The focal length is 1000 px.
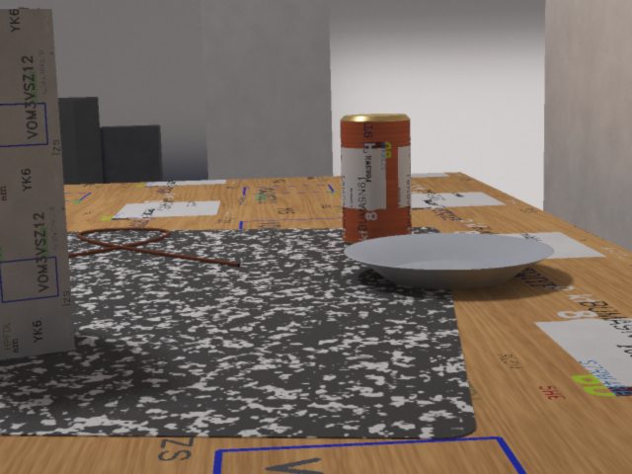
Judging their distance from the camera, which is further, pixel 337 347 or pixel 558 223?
pixel 558 223

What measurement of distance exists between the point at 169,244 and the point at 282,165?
7.134 ft

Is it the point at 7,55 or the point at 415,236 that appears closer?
the point at 7,55

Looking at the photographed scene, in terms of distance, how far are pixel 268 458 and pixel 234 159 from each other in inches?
107.63

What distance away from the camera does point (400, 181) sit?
923 millimetres

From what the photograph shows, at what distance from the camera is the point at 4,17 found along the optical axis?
22.04 inches

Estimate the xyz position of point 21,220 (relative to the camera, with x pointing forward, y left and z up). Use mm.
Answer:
(579, 171, 9)

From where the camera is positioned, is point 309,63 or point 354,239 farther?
point 309,63

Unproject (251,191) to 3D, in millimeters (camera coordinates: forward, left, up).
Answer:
(1423, 92, 66)

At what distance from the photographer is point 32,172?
22.74 inches

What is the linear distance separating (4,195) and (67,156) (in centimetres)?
271.8

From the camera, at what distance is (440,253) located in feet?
2.776

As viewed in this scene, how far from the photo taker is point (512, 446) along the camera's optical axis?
43.3cm

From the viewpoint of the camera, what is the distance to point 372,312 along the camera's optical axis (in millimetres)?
679

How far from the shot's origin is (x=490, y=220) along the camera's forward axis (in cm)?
108.3

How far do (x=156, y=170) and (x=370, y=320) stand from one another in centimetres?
326.3

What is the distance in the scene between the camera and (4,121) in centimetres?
56.7
